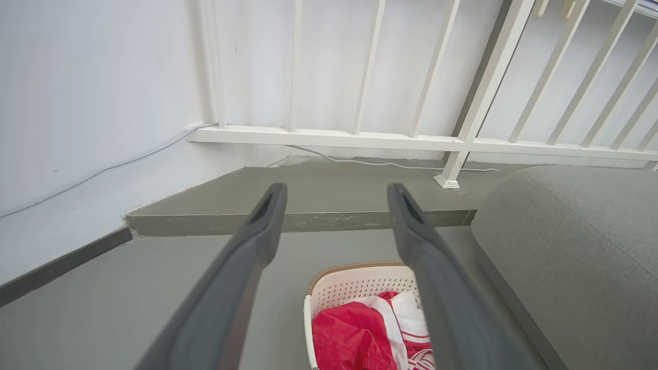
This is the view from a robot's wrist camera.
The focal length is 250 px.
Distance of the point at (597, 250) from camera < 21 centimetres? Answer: No.
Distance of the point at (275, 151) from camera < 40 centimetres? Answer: No.
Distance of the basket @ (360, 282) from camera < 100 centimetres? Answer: Yes.
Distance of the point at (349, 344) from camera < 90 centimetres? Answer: Yes.
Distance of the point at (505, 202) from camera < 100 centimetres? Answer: Yes.
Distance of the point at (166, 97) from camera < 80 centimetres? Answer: Yes.
